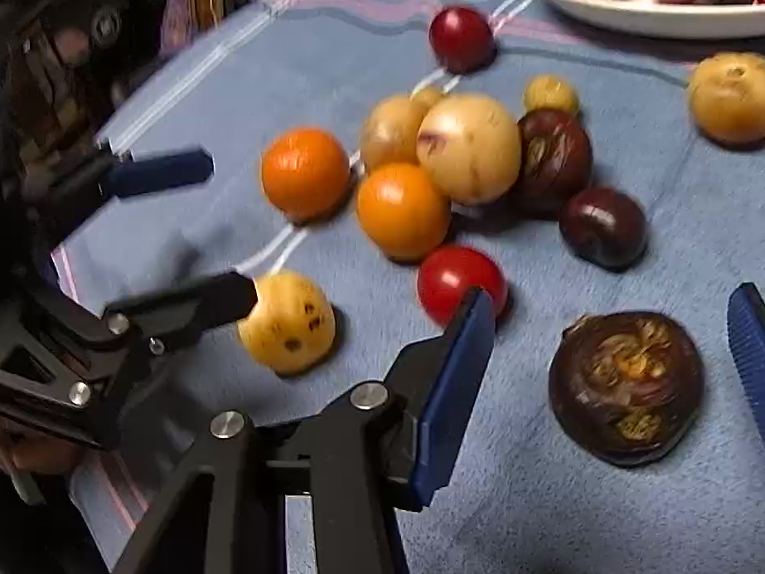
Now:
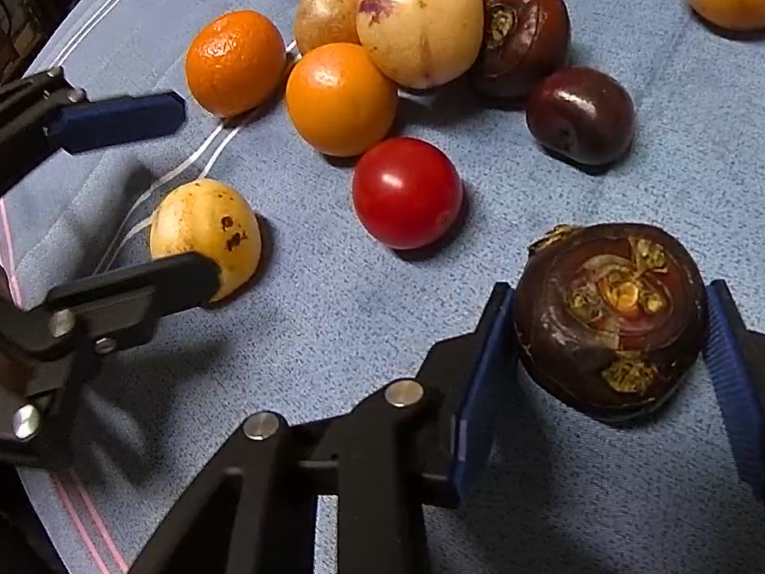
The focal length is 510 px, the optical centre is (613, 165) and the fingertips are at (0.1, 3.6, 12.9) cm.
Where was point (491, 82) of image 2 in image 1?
[528, 200]
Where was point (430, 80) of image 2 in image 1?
[479, 198]
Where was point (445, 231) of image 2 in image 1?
[494, 320]
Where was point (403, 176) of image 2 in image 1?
[458, 275]
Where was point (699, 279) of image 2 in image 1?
[695, 351]
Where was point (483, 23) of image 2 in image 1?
[521, 151]
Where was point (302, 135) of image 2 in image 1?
[372, 241]
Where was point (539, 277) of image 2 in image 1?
[568, 353]
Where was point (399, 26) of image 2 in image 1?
[453, 154]
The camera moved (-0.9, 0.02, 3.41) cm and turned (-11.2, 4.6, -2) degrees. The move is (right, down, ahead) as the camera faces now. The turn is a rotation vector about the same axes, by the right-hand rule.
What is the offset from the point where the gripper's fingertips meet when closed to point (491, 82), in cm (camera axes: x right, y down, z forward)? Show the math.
In image 1: (528, 200)
Lens distortion: too large to triangulate
Depth by eye ~ 16.0 cm
Right of the camera ~ -4.0 cm
Down from the camera ~ -2.7 cm
From the fingertips = (right, down, depth) - fingertips = (-4.0, -2.7, 16.0) - (0.1, 3.6, 12.9) = (-4.1, -6.3, 3.1) cm
Is that point where the fingertips would close? no
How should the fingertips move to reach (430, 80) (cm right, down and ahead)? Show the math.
In image 1: (479, 198)
Lens distortion: too large to triangulate
Depth by eye ~ 14.4 cm
Right of the camera ~ -5.5 cm
Down from the camera ~ -2.5 cm
From the fingertips = (right, down, depth) - fingertips = (-5.5, -2.5, 14.4) - (0.1, 3.6, 12.9) = (-5.6, -6.1, 1.5) cm
Is that point where the fingertips would close? no
